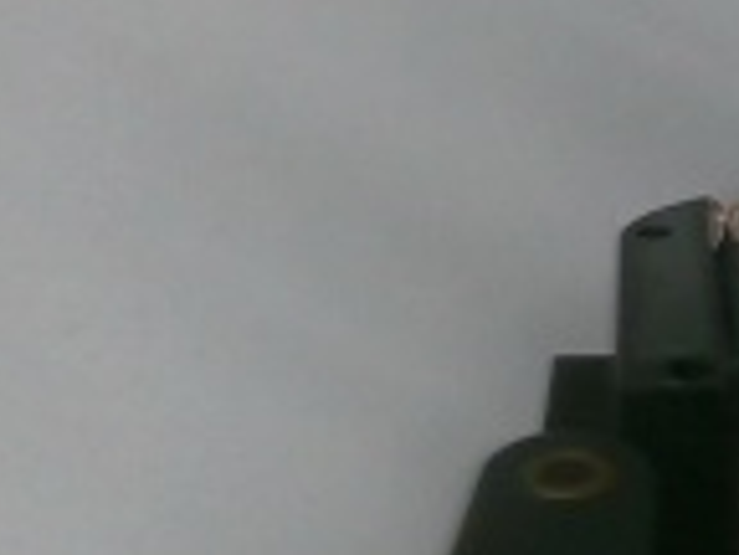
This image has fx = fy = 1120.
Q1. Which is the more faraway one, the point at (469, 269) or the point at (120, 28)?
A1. point at (120, 28)

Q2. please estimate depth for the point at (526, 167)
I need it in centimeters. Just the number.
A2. 12.5

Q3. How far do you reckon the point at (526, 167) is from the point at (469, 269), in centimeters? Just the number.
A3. 1.4

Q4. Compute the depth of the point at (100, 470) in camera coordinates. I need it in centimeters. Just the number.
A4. 12.2

